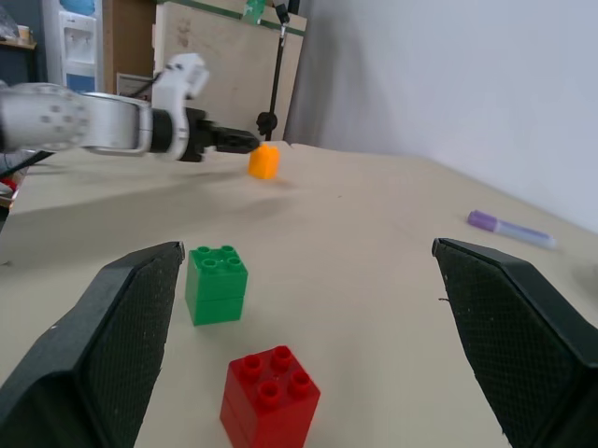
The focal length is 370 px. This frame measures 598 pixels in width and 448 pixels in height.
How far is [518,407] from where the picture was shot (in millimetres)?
68

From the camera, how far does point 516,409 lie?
0.225ft

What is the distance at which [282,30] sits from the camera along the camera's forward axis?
1.106 meters

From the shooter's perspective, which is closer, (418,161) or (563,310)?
(563,310)

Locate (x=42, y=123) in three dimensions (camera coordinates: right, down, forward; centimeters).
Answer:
(-20.8, -8.1, 30.2)

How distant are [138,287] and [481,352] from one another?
7.3 cm

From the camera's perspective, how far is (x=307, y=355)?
23.7 cm

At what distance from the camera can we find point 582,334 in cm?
6.0

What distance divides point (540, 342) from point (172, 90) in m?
0.401

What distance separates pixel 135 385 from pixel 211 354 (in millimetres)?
162

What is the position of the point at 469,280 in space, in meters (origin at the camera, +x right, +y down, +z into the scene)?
(0.040, 0.013, 0.085)

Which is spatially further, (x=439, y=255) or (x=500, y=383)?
(x=439, y=255)

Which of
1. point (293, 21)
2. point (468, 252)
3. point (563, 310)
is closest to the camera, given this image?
point (563, 310)

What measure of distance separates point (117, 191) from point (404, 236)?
0.328 metres

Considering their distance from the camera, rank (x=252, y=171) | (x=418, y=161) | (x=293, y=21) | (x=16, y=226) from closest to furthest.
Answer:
1. (x=16, y=226)
2. (x=252, y=171)
3. (x=418, y=161)
4. (x=293, y=21)

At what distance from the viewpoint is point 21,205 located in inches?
12.84

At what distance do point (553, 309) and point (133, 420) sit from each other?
0.260 feet

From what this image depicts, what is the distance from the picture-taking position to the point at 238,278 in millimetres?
237

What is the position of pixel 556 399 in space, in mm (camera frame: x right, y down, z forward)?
(43, 29, 60)

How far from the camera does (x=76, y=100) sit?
321 mm

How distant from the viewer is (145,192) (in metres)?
0.407
